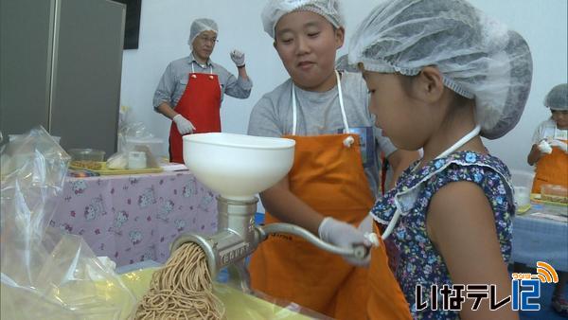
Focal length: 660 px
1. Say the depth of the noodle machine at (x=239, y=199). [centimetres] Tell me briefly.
The distance between the lens and the noodle machine at (x=239, y=199) is 124.9 cm.
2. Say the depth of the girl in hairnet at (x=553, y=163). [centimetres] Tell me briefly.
The distance between the lens and the girl in hairnet at (x=553, y=163) is 384.0 cm.
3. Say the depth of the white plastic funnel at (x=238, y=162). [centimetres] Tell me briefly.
The distance between the lens and the white plastic funnel at (x=238, y=162) is 116.1 cm.
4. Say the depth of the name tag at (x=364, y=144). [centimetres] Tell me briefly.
The distance between the lens and the name tag at (x=364, y=144) is 180.4 cm.
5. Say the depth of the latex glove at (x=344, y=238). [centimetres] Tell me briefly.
The distance between the lens and the latex glove at (x=344, y=238) is 127.3 cm.
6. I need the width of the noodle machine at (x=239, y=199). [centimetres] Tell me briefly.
The noodle machine at (x=239, y=199) has a width of 26.2 cm.
